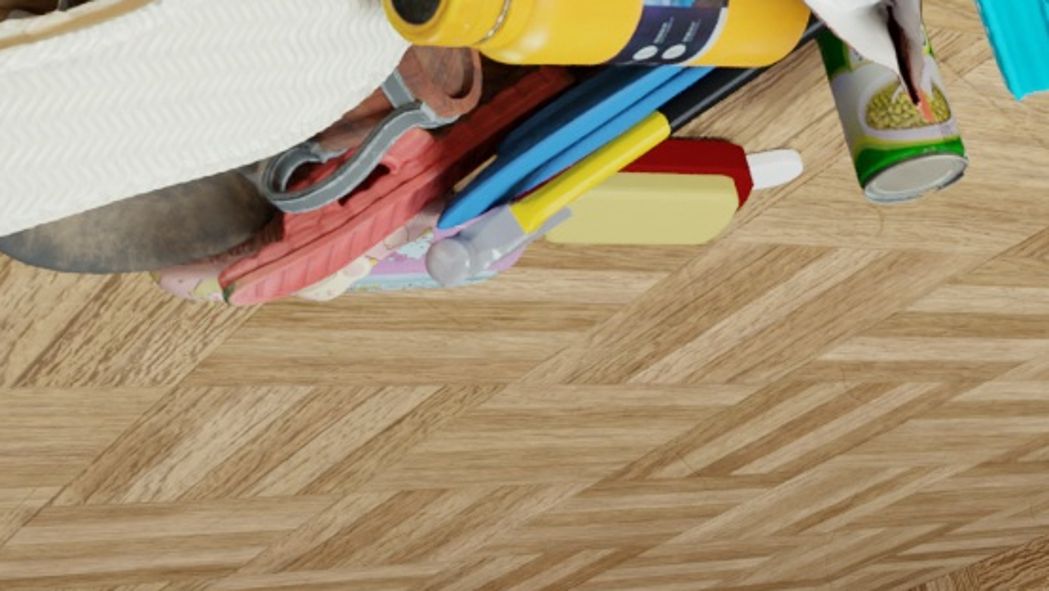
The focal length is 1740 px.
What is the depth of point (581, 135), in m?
1.021
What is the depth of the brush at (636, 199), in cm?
120.3
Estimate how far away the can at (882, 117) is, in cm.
105.7
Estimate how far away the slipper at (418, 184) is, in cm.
102.3
